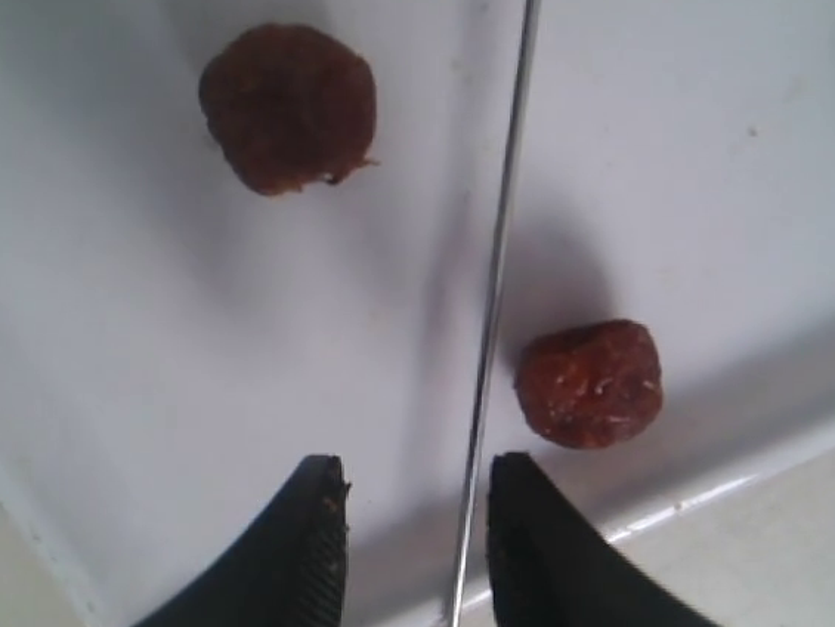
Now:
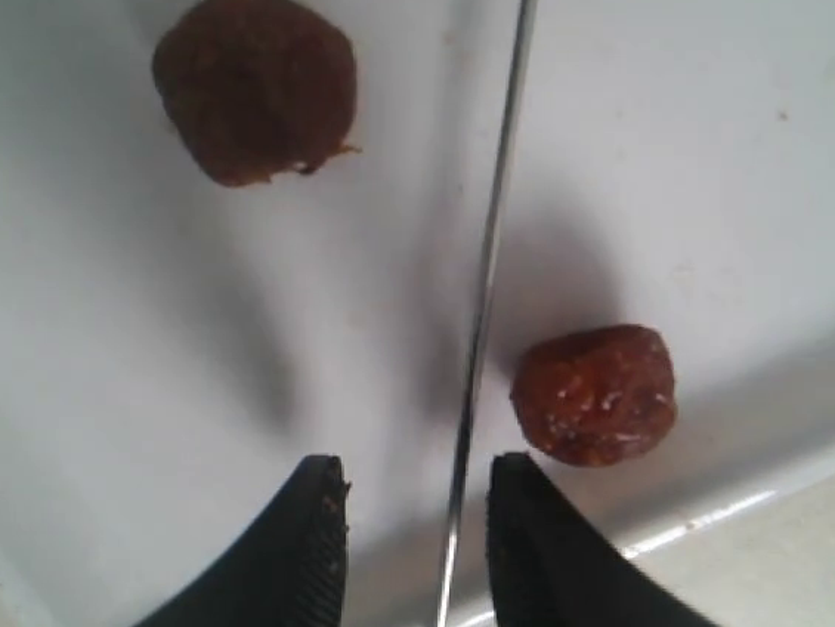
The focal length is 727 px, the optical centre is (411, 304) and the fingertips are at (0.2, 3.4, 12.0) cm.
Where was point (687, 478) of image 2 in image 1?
[675, 458]
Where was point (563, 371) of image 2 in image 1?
[561, 361]
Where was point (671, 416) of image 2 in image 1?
[658, 401]
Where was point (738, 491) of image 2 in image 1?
[722, 474]
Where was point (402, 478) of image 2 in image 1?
[418, 462]
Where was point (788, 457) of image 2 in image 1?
[766, 441]
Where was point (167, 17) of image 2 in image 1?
[210, 46]
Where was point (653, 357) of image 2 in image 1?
[641, 347]
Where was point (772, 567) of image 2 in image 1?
[755, 548]
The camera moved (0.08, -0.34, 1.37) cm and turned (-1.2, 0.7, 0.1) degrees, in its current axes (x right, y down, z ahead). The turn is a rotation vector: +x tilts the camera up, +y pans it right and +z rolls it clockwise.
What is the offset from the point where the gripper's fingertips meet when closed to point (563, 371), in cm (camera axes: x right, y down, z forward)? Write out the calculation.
Same point in image 1: (561, 361)
Lens distortion: small
With the camera's turn undone = (561, 361) rotated by (1.2, -0.7, -0.1) degrees = (552, 345)
Disparity in y = 345 - 371 = -26 px
Pixels from centre = 345 - 304 = 41 px
Depth = (focal length · move down - pixels from centre · move ahead) / disparity = (727 · (-0.34) - 41 · 1.37) / (-26) = (-247.18 - 56.17) / (-26) = -303.35 / (-26) = 11.7 cm
Right of the camera = (x - centre x) · depth / focal length = (563 - 411) · 11.7 / 727 = 2.4 cm
Down from the camera = (y - centre y) · depth / focal length = (371 - 304) · 11.7 / 727 = 1.1 cm
Offset = (right, down, depth) - fingertips = (2.4, 1.1, 11.7) - (0.2, 3.4, 12.0) = (2.2, -2.3, -0.3) cm
Would the fingertips close on that exact spot? no
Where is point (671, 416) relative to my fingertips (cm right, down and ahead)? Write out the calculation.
Same point in image 1: (658, 401)
Lens distortion: small
With the camera's turn undone = (658, 401) rotated by (1.2, -0.7, -0.1) degrees = (648, 385)
Disparity in y = 385 - 416 = -31 px
Pixels from centre = 385 - 304 = 81 px
Depth = (focal length · move down - pixels from centre · move ahead) / disparity = (727 · (-0.34) - 81 · 1.37) / (-31) = (-247.18 - 110.97) / (-31) = -358.15 / (-31) = 11.6 cm
Right of the camera = (x - centre x) · depth / focal length = (671 - 411) · 11.6 / 727 = 4.1 cm
Down from the camera = (y - centre y) · depth / focal length = (416 - 304) · 11.6 / 727 = 1.8 cm
Offset = (right, down, depth) - fingertips = (4.1, 1.8, 11.6) - (0.2, 3.4, 12.0) = (3.9, -1.6, -0.4) cm
Would the fingertips close on that exact spot? maybe
